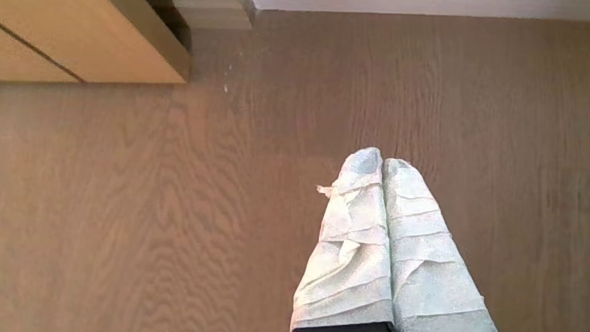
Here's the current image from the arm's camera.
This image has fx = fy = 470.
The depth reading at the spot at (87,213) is 672 mm.
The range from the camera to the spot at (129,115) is 695 mm.
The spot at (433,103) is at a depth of 642 mm.
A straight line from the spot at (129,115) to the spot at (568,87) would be 620 mm long.
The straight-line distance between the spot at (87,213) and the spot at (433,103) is 506 mm.
